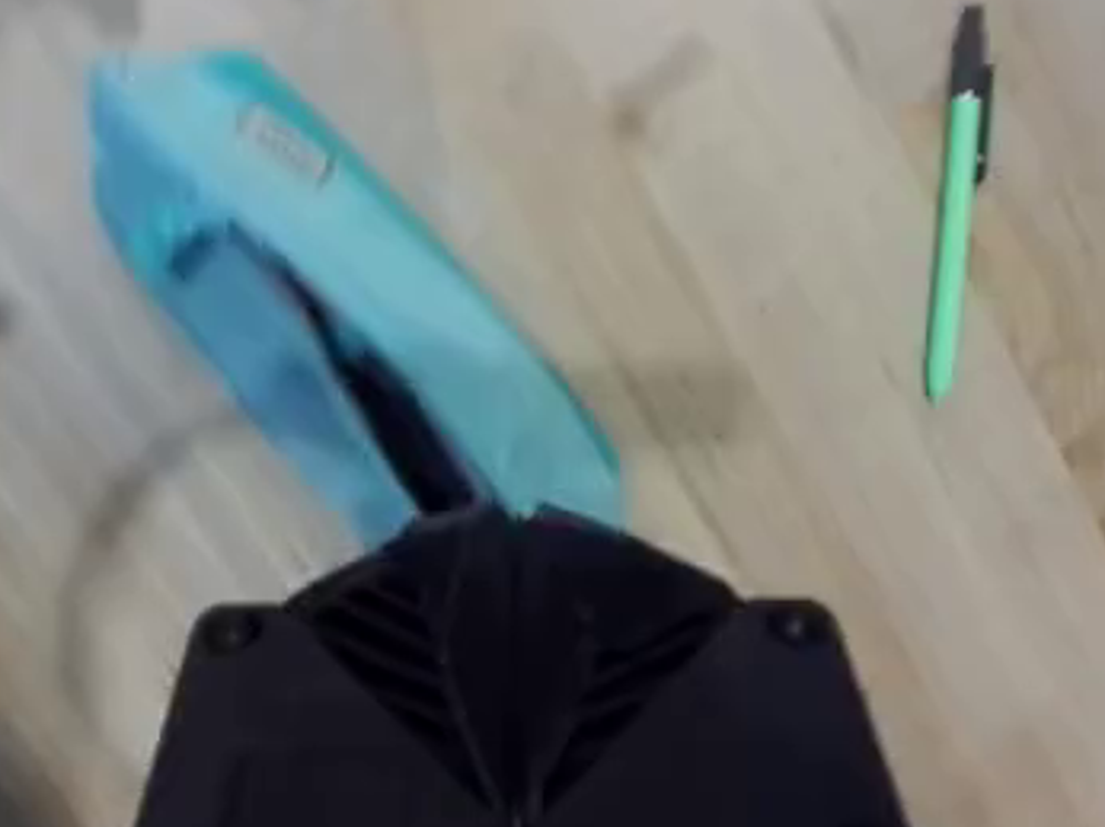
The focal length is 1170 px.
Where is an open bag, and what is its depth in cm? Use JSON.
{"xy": [340, 304], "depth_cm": 33.8}
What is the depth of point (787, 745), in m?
0.143
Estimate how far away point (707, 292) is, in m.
0.436
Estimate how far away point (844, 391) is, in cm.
44.6
